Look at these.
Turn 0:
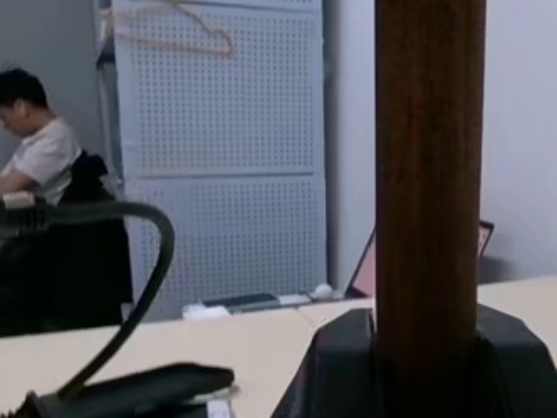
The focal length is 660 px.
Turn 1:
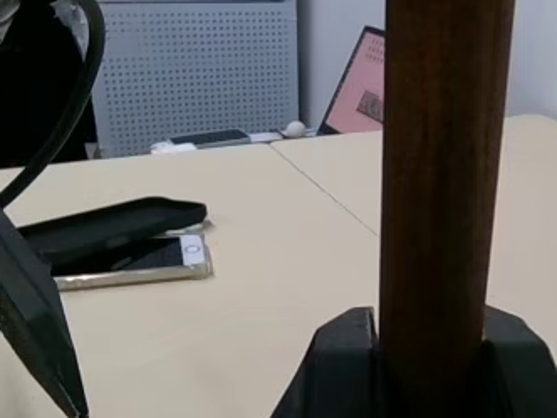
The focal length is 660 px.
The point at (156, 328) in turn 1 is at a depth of fifteen inches.
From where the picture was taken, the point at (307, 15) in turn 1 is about fifty-five inches away.
